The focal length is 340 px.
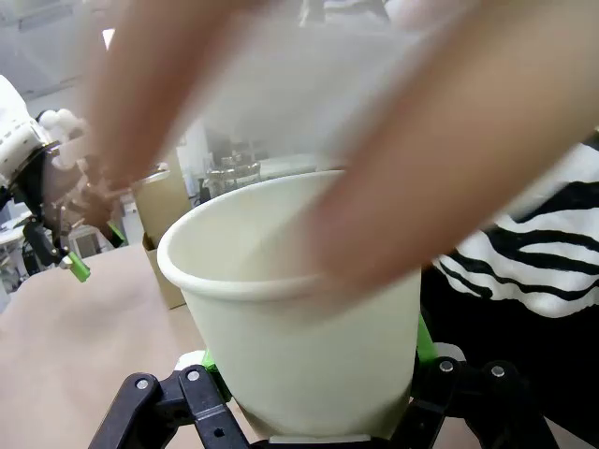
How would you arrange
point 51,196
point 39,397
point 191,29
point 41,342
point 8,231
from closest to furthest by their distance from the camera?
point 191,29 → point 39,397 → point 51,196 → point 41,342 → point 8,231

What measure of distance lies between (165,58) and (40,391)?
1.368ft

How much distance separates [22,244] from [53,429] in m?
2.000

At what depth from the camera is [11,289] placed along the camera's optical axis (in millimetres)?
1611

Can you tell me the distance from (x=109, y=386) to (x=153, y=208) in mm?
276

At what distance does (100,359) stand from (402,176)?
421 millimetres

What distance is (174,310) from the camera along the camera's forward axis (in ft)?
1.487

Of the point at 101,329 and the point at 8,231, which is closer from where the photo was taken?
the point at 101,329

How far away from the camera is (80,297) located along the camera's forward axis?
1.708ft

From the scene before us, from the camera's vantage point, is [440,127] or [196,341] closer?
[440,127]

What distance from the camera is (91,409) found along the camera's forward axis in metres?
0.268

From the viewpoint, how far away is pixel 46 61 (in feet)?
10.005

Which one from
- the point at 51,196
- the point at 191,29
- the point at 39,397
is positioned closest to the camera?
the point at 191,29

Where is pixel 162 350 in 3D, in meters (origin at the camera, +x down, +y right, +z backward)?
(0.140, -0.163, -0.365)

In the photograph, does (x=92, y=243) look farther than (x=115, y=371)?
Yes

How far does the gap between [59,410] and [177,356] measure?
0.510 ft

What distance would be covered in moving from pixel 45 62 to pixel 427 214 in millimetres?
4947

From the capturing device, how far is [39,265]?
1.727 metres

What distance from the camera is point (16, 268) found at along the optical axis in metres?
1.710

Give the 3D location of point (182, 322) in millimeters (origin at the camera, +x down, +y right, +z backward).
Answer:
(118, -155, -420)

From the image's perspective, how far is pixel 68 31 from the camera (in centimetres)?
251.6

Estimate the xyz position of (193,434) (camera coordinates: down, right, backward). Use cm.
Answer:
(17.1, -9.0, -24.3)

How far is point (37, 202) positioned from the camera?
332mm
